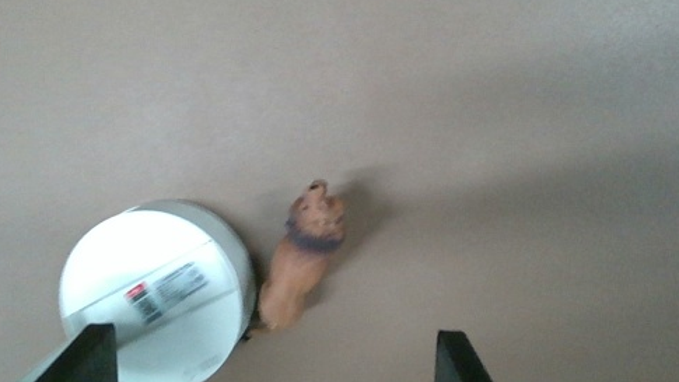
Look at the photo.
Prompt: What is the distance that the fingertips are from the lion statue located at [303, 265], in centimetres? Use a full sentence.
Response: The distance separating the lion statue located at [303, 265] from the fingertips is 12.7 centimetres.

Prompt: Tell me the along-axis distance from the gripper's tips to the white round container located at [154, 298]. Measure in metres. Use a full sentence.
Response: The axial distance from the jaws to the white round container located at [154, 298] is 0.170 metres.

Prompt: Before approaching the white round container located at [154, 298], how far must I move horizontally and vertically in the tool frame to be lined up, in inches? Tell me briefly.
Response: You'd move 3.4 inches to the left and 1.7 inches down.

